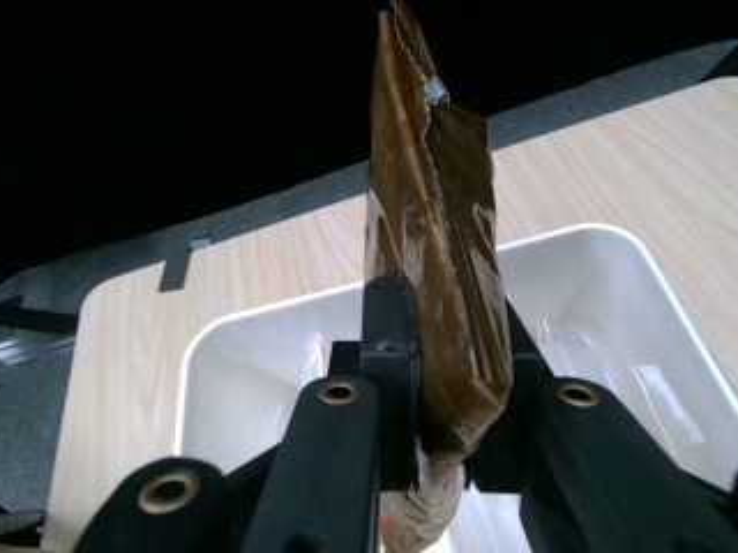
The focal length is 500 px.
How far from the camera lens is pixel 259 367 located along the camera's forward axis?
30.2cm

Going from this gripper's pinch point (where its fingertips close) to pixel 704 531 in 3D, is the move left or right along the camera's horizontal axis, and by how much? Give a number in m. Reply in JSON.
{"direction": "right", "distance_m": 0.022}

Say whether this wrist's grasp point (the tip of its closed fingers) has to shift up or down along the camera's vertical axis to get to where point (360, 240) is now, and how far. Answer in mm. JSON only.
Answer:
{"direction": "up", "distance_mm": 35}

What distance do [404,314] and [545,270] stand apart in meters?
0.206

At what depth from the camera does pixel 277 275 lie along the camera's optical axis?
0.405 metres

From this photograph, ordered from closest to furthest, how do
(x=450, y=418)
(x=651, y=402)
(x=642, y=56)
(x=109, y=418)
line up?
(x=450, y=418)
(x=651, y=402)
(x=109, y=418)
(x=642, y=56)

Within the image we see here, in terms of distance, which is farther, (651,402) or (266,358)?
(266,358)

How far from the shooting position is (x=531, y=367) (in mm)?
76

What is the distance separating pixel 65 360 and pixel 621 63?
1.553 m

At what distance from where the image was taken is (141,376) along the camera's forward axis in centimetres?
37.7

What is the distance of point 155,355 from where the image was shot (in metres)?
0.385

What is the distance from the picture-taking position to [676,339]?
0.221 metres

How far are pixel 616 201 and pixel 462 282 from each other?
0.351 meters

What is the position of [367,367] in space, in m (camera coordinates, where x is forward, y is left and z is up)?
(0.078, 0.000, -0.014)

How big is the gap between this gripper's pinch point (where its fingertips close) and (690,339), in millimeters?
160

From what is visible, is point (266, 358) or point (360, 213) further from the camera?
point (360, 213)

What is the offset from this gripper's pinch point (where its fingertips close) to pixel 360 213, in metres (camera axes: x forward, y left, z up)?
(0.309, 0.017, 0.060)

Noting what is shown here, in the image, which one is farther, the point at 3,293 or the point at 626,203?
the point at 3,293

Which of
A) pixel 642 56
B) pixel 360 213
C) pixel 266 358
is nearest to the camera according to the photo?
pixel 266 358

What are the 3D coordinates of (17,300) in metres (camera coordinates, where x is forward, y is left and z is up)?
(1.425, 0.994, -0.068)

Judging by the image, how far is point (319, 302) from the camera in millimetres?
266

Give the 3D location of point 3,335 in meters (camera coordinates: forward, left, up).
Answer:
(1.381, 1.001, -0.161)

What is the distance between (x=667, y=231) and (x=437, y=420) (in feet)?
1.120

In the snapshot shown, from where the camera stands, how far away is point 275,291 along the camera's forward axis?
1.299 ft

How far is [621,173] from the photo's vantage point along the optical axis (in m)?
0.386

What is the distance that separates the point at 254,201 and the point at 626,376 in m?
1.087

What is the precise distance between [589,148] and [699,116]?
0.093 m
